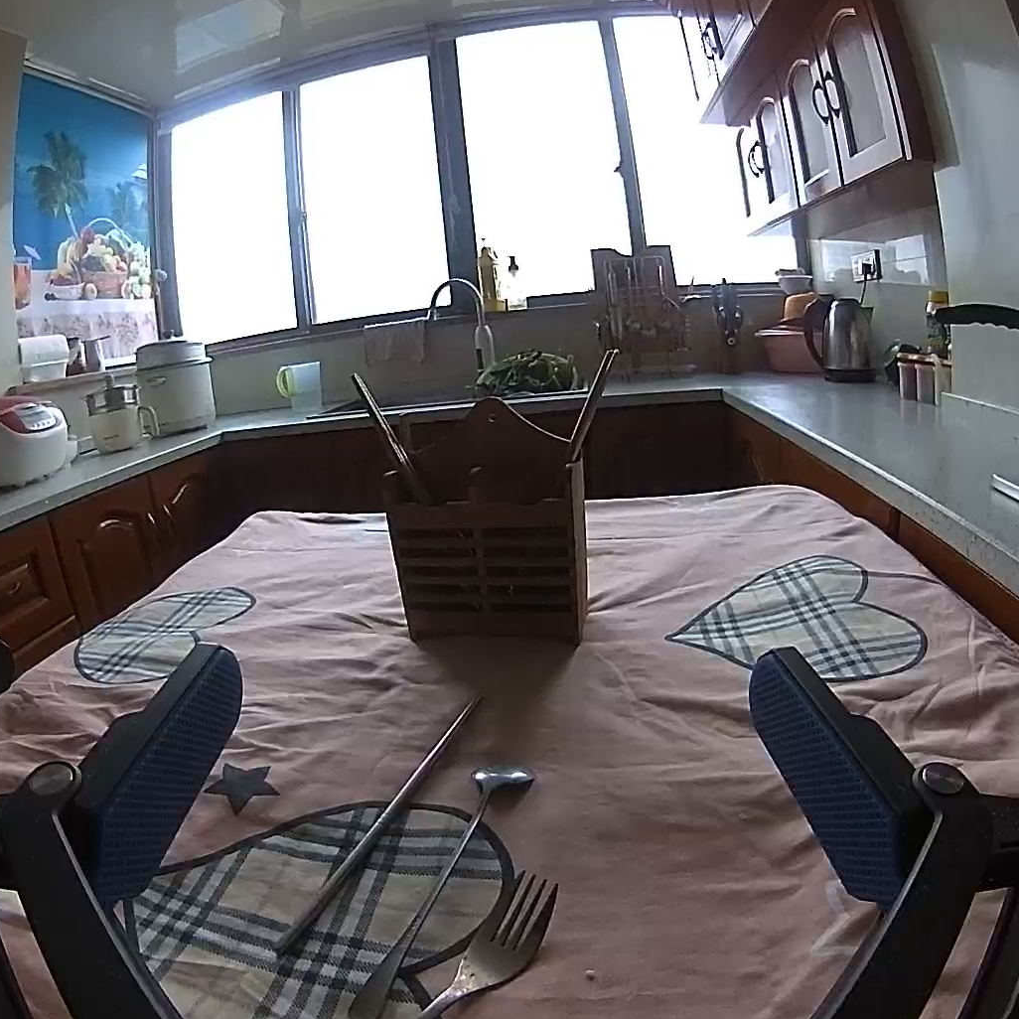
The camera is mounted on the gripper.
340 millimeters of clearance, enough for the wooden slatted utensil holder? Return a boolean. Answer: true
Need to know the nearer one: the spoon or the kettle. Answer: the spoon
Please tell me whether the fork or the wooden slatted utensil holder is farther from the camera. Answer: the wooden slatted utensil holder
